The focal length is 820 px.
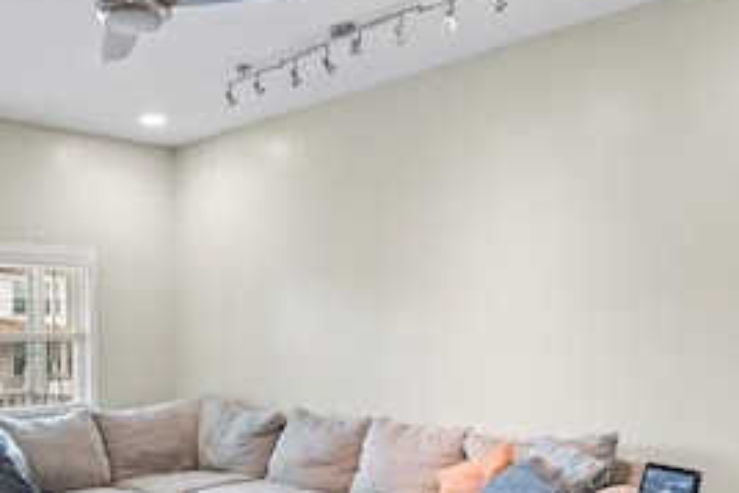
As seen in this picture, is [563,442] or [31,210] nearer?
[563,442]

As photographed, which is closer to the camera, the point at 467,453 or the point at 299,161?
the point at 467,453

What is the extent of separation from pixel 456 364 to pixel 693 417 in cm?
124

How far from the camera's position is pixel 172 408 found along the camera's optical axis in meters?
5.37

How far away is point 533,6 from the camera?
407 centimetres

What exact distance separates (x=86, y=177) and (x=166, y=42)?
1.94 metres

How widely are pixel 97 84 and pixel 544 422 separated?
3089 millimetres

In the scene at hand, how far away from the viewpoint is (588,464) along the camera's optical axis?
3.69 m

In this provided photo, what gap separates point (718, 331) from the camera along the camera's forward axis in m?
3.79

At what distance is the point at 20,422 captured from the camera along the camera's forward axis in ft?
15.1

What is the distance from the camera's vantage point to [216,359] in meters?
5.93

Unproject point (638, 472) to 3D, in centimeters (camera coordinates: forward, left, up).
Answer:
(389, -120, -105)

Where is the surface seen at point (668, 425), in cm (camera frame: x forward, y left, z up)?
(387, -132, -82)

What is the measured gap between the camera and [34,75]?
14.8 ft

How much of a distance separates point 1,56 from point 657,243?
131 inches

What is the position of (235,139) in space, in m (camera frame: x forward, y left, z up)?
(5.94, 0.98, 0.75)

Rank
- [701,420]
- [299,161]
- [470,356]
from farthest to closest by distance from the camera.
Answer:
1. [299,161]
2. [470,356]
3. [701,420]

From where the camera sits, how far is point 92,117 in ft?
17.6

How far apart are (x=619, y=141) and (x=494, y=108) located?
714 mm

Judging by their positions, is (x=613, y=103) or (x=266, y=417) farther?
(x=266, y=417)

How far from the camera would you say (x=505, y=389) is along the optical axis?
14.4ft

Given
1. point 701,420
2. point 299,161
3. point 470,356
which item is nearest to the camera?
point 701,420

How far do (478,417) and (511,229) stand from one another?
1.01m
